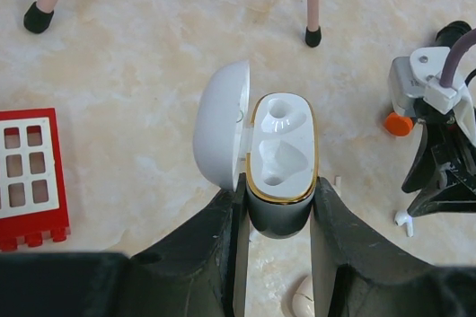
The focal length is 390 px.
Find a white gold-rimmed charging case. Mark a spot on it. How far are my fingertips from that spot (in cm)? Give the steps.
Where the fingertips would meet: pixel (278, 187), depth ~ 14.9 cm
White gold-rimmed charging case: pixel (268, 138), depth ~ 12.8 cm
Forward = object depth - fingertip depth = 12.8 - 14.9 = -2.1 cm
Right of the fingertips ~ -0.3 cm
Down from the fingertips ~ -1.9 cm
Straight-line distance = sqrt(forward**2 + right**2 + down**2) = sqrt((-2.1)**2 + (-0.3)**2 + (-1.9)**2) = 2.8 cm
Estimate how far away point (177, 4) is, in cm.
43.4
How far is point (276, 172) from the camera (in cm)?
12.2
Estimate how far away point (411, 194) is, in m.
0.46
